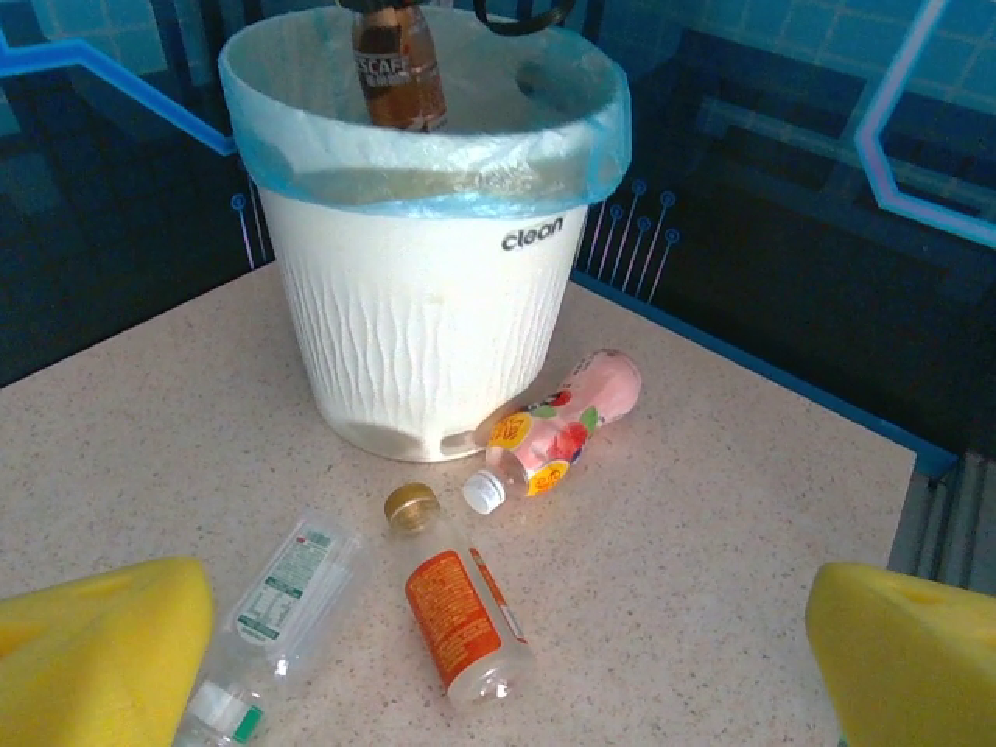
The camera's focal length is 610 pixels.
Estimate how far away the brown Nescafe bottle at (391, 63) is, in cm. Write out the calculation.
True size ~ 4.9 cm
Edge pixels: (359, 72), (434, 53)
Apparent size = sqrt((434 - 359)**2 + (72 - 53)**2) = 77 px
Distance = focal length * true size / apparent size = 610 * 4.9 / 77 = 38.8 cm
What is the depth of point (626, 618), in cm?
44.7
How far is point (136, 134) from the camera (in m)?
0.54
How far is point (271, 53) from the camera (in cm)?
42.9
